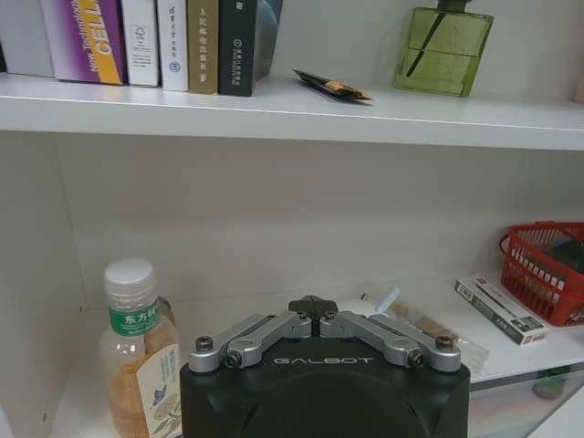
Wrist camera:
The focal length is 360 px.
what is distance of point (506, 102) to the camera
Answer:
It's about 45.1 cm away.
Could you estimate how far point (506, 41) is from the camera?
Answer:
Depth: 50.9 cm.
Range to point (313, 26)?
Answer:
Depth: 42.6 cm.
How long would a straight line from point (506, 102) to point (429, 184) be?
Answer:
17.2 cm or so.
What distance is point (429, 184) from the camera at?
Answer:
Close to 59.1 cm.
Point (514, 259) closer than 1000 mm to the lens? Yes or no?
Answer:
yes
